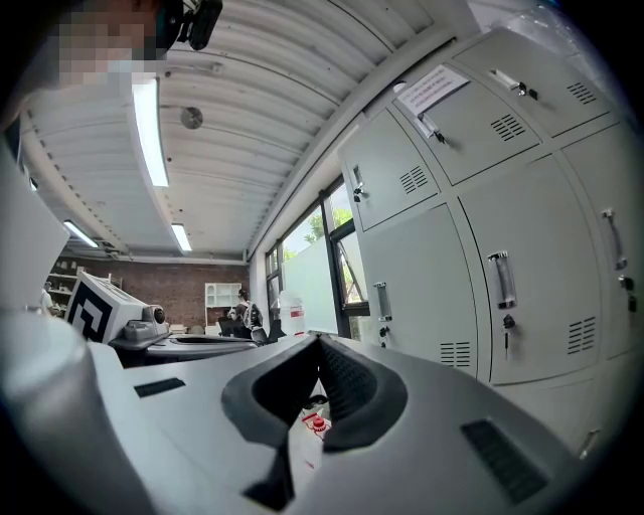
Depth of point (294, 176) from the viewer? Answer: It's roughly 5.9ft from the lens.
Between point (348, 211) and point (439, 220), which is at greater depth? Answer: Point (348, 211), it's more distant.
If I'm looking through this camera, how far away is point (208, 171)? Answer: Close to 5.0ft.
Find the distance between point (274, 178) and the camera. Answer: It's about 6.4ft away.
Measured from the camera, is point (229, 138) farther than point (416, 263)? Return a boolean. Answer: true
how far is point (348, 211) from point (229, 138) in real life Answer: Estimated: 5.1ft.
